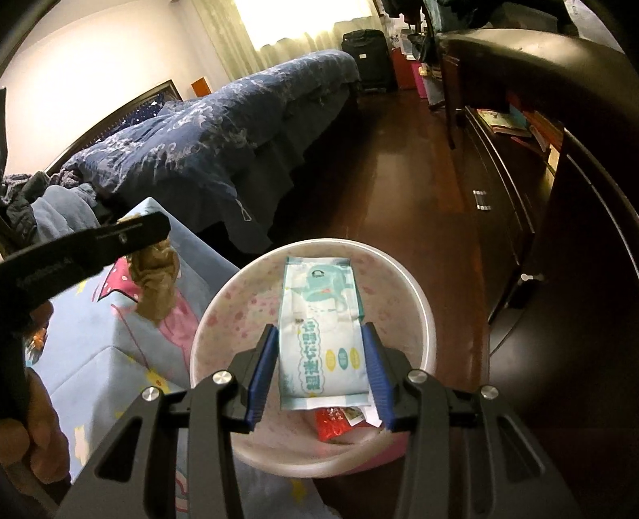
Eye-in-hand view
Q: Tell me the distance from the viewpoint to point (x=318, y=91).
A: 1053 mm.
Q: Taking point (x=411, y=390) as the closer one, how much farther is point (x=309, y=379)?
A: Something like 33 mm.
Q: What's the length of the vector from point (x=297, y=60) to point (x=309, y=379)?
A: Looks like 1213 mm.
